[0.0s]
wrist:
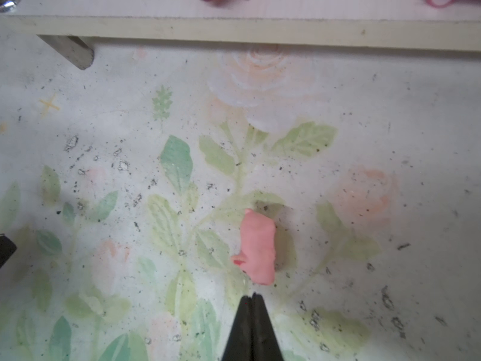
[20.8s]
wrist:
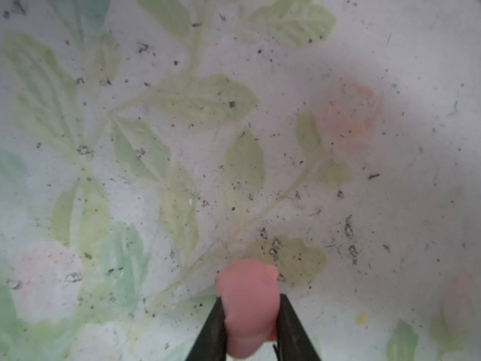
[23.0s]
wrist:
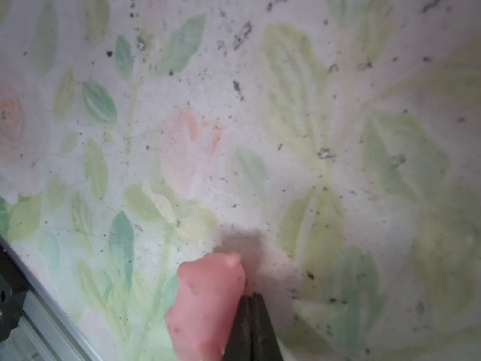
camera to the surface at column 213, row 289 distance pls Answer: Along the camera's viewing axis, the surface at column 213, row 289 is 8.7 centimetres out.
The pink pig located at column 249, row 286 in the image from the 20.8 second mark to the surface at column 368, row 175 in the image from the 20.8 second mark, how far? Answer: The Euclidean distance from the pink pig located at column 249, row 286 in the image from the 20.8 second mark to the surface at column 368, row 175 in the image from the 20.8 second mark measures 10.6 centimetres.
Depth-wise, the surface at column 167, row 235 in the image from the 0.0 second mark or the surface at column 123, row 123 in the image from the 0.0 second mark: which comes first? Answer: Looking at the surface at column 167, row 235 in the image from the 0.0 second mark and the surface at column 123, row 123 in the image from the 0.0 second mark, the camera sits closer to the surface at column 167, row 235 in the image from the 0.0 second mark.
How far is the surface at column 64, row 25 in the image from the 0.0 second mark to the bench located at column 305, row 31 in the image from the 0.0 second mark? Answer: In the real scene, the surface at column 64, row 25 in the image from the 0.0 second mark and the bench located at column 305, row 31 in the image from the 0.0 second mark are separated by 18.3 centimetres, point to point.
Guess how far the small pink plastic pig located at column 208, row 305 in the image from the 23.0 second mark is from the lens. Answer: The camera depth at the small pink plastic pig located at column 208, row 305 in the image from the 23.0 second mark is 8.5 centimetres.
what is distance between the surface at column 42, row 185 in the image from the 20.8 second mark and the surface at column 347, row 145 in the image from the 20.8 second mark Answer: Straight-line distance, the surface at column 42, row 185 in the image from the 20.8 second mark to the surface at column 347, row 145 in the image from the 20.8 second mark: 17.1 centimetres.
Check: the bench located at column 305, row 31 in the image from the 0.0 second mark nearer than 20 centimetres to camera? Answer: Yes
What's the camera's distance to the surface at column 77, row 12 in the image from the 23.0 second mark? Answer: The distance between the lens and the surface at column 77, row 12 in the image from the 23.0 second mark is 14.0 centimetres.
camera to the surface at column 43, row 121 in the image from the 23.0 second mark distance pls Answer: In camera coordinates, the surface at column 43, row 121 in the image from the 23.0 second mark has a depth of 16.0 centimetres.
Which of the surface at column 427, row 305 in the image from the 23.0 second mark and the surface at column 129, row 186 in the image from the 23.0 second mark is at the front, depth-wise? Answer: From the camera's viewpoint, the closer of the surface at column 427, row 305 in the image from the 23.0 second mark and the surface at column 129, row 186 in the image from the 23.0 second mark is the surface at column 427, row 305 in the image from the 23.0 second mark.
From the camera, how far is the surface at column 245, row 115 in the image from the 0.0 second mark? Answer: In camera coordinates, the surface at column 245, row 115 in the image from the 0.0 second mark has a depth of 18.7 centimetres.
